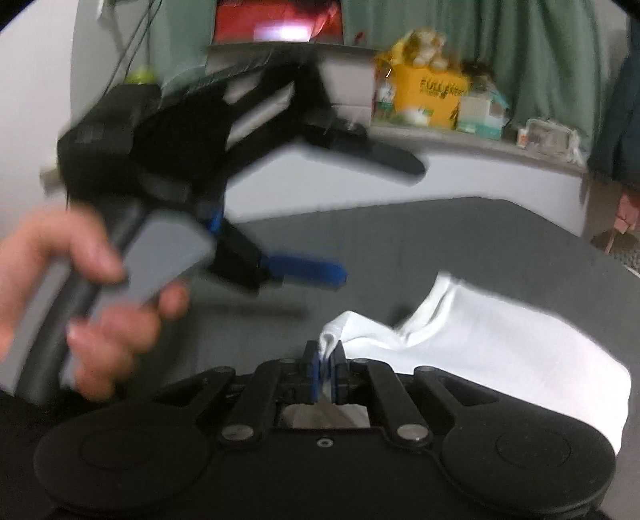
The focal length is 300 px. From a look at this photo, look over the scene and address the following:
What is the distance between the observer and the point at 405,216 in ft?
1.66

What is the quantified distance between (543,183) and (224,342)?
114.6 cm

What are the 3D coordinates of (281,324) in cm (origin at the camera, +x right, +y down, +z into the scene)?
(-4.2, 4.3, 27.1)

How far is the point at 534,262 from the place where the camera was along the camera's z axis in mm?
398

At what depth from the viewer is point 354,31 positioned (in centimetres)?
85.3

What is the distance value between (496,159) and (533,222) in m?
0.24

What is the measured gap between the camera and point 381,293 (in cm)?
31.5

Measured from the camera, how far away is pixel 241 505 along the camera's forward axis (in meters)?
0.04

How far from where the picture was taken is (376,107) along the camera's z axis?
2.883 ft

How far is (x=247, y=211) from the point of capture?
1.566 feet

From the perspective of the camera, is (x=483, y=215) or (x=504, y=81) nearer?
(x=483, y=215)

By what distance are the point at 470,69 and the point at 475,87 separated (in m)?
0.17

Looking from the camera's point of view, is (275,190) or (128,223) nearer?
(128,223)

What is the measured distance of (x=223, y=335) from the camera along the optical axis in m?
0.25

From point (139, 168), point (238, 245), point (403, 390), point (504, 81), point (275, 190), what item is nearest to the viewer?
point (403, 390)

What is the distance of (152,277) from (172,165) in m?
0.05

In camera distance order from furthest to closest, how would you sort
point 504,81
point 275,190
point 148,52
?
point 504,81, point 148,52, point 275,190

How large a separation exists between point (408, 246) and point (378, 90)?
29.18 inches

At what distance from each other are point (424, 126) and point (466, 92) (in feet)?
2.03

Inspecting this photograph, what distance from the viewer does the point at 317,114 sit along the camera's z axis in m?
0.10

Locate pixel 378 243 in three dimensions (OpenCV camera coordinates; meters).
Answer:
(0.071, -0.049, 0.411)

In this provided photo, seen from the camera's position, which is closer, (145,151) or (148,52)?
(145,151)

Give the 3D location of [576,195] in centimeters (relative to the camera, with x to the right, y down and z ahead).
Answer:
(118.4, -39.5, 101.0)
